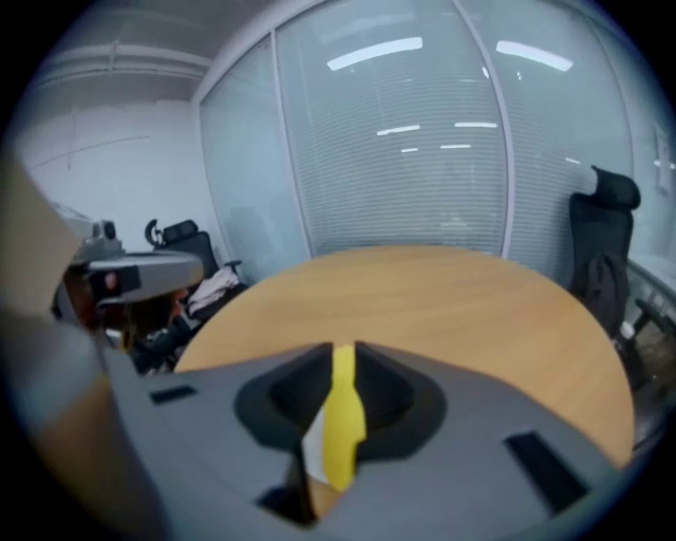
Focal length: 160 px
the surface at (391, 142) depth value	57.4 centimeters
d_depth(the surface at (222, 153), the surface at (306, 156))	21.7 centimeters
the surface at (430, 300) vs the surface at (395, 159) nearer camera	the surface at (430, 300)
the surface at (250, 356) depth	25.5 centimeters
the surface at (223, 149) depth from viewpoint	95.4 centimeters
